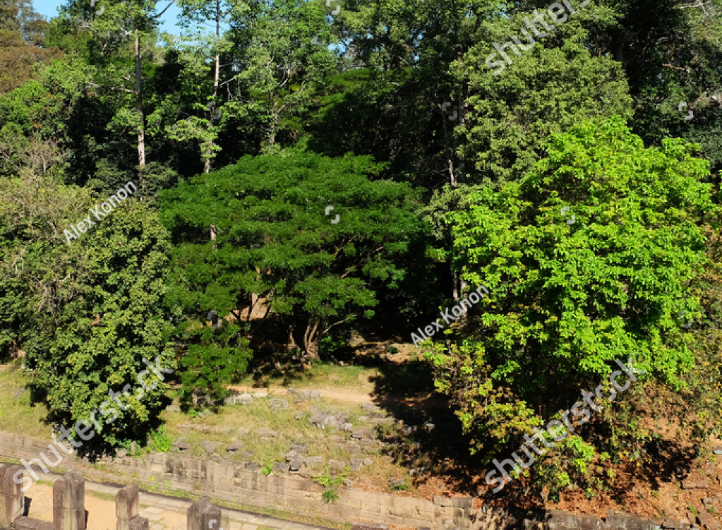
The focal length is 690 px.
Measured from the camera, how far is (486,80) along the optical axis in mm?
20873

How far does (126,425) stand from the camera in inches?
776

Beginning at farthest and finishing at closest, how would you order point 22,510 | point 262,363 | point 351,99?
point 351,99, point 262,363, point 22,510

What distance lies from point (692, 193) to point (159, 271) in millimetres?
14131

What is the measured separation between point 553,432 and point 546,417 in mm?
1388

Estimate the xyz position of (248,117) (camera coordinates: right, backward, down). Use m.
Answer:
(-4.75, -28.52, -6.23)

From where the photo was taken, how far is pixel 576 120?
2024 centimetres

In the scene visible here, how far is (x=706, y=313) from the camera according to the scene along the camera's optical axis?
16982 mm

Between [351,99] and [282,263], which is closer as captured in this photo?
[282,263]

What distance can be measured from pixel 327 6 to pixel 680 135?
18324mm

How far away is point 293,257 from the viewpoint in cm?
2076

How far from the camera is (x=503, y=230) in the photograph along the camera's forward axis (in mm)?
16290

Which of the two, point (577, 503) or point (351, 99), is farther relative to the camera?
point (351, 99)

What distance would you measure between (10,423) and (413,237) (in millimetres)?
14531

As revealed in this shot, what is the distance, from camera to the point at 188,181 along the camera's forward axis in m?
28.9

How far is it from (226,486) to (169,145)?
55.2 ft

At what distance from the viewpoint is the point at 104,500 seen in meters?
18.0

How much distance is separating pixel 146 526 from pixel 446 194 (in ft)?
42.6

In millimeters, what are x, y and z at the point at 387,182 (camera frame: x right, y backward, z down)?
(892, -23117, -2796)

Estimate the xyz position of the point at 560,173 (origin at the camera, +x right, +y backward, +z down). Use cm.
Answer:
(457, -1593, -212)

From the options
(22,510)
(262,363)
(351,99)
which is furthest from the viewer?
(351,99)

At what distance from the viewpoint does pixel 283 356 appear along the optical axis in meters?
24.2

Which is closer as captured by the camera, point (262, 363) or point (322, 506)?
point (322, 506)
